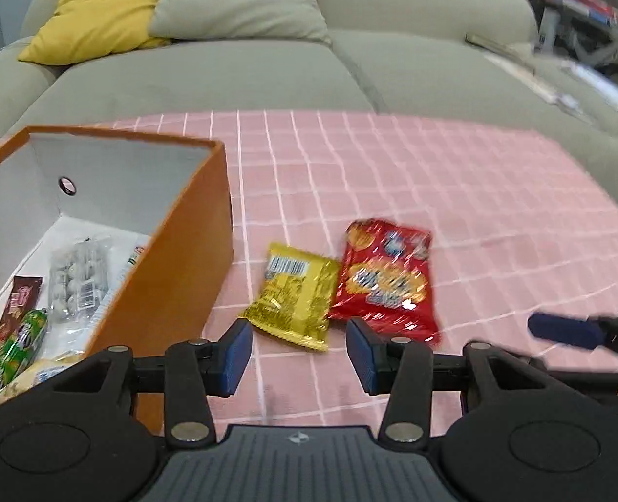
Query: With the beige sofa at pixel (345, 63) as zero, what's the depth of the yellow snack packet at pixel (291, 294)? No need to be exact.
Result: Around -447 mm.
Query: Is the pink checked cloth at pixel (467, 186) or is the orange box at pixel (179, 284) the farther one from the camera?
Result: The pink checked cloth.
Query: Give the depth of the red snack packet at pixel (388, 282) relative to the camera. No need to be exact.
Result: Around 275 mm.
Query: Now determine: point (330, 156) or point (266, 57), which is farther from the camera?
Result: Point (266, 57).
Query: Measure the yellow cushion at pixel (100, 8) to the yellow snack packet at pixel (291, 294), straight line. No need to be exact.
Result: Around 872 mm.
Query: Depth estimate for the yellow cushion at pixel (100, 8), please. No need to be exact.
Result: Around 634 mm.
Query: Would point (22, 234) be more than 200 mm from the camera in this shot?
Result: Yes.
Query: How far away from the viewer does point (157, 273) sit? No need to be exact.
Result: Around 173 mm.
